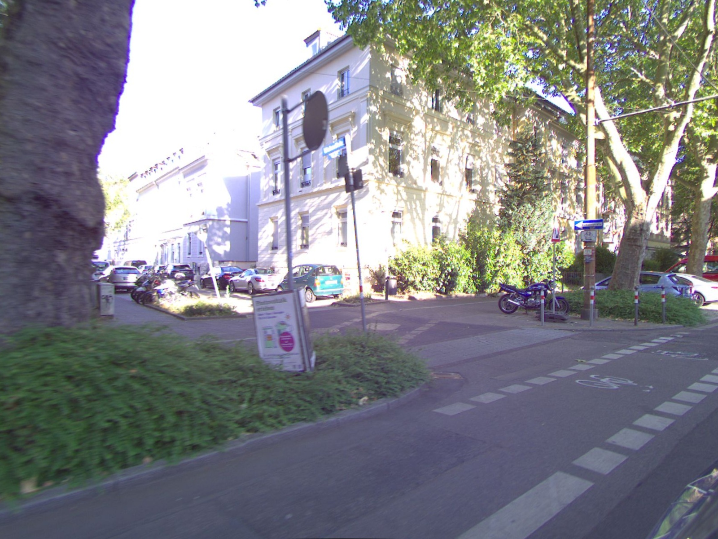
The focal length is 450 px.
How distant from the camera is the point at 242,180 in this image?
134 ft

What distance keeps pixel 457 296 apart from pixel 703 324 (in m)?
9.32

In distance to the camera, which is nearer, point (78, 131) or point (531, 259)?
point (78, 131)

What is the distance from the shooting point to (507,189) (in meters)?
25.5

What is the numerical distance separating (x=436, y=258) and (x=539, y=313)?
6.29m

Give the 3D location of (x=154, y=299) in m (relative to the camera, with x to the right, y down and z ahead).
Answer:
(-7.46, 1.06, 16.03)

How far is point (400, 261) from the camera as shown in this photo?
19.5 metres

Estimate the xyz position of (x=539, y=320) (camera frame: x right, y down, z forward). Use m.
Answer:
(4.98, 1.36, 12.52)

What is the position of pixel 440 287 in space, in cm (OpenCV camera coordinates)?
(371, 77, 2035)

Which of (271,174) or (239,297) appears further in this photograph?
(271,174)

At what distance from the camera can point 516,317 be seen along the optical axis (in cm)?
1335

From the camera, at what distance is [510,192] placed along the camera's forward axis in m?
25.4

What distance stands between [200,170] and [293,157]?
3828 centimetres

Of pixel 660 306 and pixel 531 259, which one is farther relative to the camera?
pixel 531 259

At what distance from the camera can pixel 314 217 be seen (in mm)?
25312

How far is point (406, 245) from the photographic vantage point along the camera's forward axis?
23463 millimetres

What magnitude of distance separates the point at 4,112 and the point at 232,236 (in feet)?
123

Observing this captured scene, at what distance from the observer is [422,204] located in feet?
79.6

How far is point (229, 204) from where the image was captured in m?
40.1

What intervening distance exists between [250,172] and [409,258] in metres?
25.7

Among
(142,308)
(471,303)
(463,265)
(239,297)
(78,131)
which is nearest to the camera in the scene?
(78,131)

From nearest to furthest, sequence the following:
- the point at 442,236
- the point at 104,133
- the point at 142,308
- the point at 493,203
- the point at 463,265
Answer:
the point at 104,133 < the point at 142,308 < the point at 463,265 < the point at 442,236 < the point at 493,203

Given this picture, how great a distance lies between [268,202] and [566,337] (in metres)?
22.9
